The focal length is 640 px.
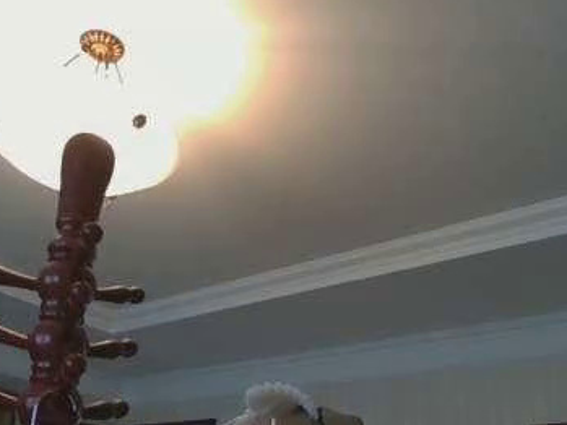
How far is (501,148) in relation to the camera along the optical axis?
2.401 metres

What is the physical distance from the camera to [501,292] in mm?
3221

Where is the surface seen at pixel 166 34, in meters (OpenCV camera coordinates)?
(-0.362, -0.546, 2.025)

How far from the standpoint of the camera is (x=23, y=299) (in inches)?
146.78

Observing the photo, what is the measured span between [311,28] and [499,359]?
238.7cm

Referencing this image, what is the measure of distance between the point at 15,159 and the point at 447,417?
275.1cm

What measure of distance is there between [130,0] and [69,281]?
1.230 metres

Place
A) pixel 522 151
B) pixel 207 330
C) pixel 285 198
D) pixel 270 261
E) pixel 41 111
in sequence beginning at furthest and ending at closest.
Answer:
pixel 207 330 > pixel 270 261 > pixel 285 198 > pixel 522 151 > pixel 41 111

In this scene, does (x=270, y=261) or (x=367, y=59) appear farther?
(x=270, y=261)

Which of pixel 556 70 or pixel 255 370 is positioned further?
pixel 255 370

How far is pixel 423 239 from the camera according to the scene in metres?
3.006

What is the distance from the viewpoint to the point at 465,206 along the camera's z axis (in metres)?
2.773

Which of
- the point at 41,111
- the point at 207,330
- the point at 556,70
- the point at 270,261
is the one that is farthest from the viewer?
the point at 207,330

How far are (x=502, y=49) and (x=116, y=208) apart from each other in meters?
1.819

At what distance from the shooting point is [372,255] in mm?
3153

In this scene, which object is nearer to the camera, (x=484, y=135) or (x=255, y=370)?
(x=484, y=135)

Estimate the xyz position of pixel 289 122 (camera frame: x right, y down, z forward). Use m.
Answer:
(0.023, -0.323, 2.360)

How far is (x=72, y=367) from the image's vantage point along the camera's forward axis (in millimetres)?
877

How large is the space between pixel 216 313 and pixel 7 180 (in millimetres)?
1435

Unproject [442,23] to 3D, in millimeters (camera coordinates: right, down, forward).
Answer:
(463, -547, 1914)

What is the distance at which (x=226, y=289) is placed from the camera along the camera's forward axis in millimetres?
3673

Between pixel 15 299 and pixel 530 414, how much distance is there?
301.1cm

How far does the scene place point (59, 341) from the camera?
88.7cm
